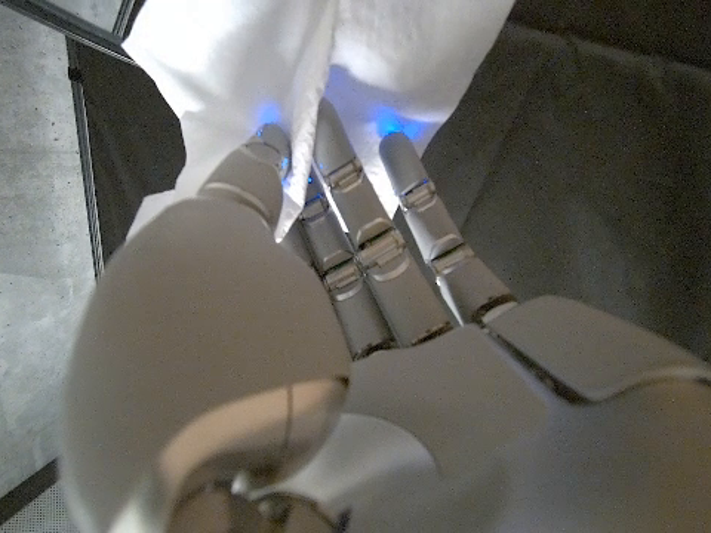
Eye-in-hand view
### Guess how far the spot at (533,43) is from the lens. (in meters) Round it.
0.37 meters

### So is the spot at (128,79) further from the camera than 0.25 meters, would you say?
yep

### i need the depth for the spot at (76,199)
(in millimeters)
710 millimeters

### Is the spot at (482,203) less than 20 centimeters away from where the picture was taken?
nope

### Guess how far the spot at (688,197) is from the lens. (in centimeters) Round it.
37 centimeters

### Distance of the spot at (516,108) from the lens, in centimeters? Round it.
40 centimeters

